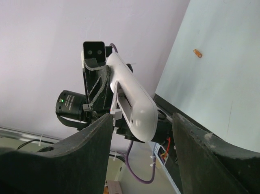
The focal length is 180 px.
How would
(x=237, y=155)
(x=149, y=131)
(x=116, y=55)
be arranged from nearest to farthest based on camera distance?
1. (x=237, y=155)
2. (x=149, y=131)
3. (x=116, y=55)

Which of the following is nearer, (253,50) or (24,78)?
(253,50)

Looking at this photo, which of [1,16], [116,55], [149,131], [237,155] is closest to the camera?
[237,155]

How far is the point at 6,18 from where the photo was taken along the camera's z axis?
644mm

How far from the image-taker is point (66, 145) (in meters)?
0.084

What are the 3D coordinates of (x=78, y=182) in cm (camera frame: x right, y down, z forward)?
(-2.1, 3.5, 7.3)

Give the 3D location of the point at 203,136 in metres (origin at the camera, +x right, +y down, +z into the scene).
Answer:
(0.039, 0.021, 0.090)

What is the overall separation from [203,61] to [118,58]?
30.1 centimetres

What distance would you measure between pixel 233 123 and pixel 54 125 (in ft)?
2.206

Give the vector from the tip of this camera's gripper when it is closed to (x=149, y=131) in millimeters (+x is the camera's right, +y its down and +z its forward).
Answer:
(7, 13, 7)

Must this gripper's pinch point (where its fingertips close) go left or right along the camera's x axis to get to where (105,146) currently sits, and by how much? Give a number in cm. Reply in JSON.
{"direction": "left", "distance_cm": 2.8}

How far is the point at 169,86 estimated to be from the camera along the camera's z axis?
0.601 meters

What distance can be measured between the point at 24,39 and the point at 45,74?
0.459 feet

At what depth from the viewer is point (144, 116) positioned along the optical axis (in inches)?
5.91

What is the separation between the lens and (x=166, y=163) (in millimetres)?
458

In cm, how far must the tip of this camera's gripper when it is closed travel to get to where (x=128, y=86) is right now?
4.4

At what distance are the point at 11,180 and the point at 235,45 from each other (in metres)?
0.411

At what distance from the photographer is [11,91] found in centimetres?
69.3

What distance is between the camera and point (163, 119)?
1.743 feet

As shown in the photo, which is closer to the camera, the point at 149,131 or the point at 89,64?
the point at 149,131

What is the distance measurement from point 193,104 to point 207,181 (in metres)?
0.381

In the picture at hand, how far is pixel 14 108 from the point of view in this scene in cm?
70.7

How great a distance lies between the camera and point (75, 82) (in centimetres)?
72.6

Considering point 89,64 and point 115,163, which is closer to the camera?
point 89,64

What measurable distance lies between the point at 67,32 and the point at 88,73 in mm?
480

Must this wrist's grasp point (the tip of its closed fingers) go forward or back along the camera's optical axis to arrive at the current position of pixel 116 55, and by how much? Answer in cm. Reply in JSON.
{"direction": "forward", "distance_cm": 9.1}

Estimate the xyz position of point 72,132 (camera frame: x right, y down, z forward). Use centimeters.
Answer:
(-24.1, 15.2, 76.2)
